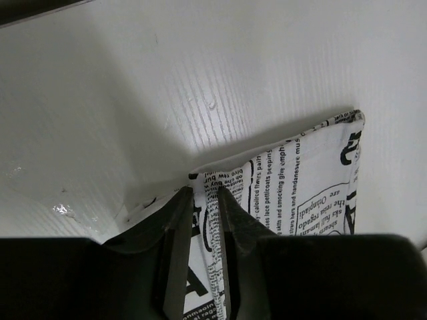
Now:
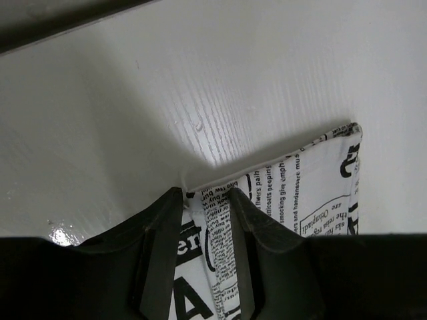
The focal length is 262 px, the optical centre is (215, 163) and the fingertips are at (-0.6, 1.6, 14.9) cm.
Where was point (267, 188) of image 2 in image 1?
[266, 172]
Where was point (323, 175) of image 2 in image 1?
[323, 161]
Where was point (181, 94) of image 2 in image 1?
[196, 71]
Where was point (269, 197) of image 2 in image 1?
[267, 180]
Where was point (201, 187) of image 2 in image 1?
[206, 167]
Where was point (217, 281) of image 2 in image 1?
[213, 260]
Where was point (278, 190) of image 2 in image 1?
[277, 174]
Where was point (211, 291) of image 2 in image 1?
[207, 270]
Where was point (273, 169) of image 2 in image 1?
[273, 153]
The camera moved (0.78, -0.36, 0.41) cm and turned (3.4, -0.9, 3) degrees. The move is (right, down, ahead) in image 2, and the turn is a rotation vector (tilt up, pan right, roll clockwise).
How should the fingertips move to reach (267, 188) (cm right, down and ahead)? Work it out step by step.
Same point in image 1: (266, 172)
Lens distortion: too large to triangulate
Estimated depth ~ 16.3 cm
Right of the camera = (x - centre x) * depth / focal length = (267 - 215) * 16.3 / 262 = 3.2 cm
Down from the camera = (y - centre y) * depth / focal length = (188 - 163) * 16.3 / 262 = 1.6 cm
Offset = (right, down, depth) - fingertips = (3.2, 1.6, 16.3) - (-0.6, 1.6, 14.9) = (3.8, 0.0, 1.4) cm
Would the fingertips close on that exact spot? maybe
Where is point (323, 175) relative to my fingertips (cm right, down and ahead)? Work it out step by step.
Same point in image 1: (323, 161)
Lens distortion: small
Without the rotation = (323, 161) rotated by (-3.4, 0.9, -3) degrees = (328, 171)
Disparity in x = 328 - 323 = 5 px, too small to triangulate
Estimated depth ~ 18.3 cm
Right of the camera = (x - centre x) * depth / focal length = (323 - 215) * 18.3 / 262 = 7.5 cm
Down from the camera = (y - centre y) * depth / focal length = (175 - 163) * 18.3 / 262 = 0.8 cm
Offset = (right, down, depth) - fingertips = (7.5, 0.8, 18.3) - (-0.6, 1.6, 14.9) = (8.1, -0.8, 3.4) cm
Would the fingertips close on that exact spot? no
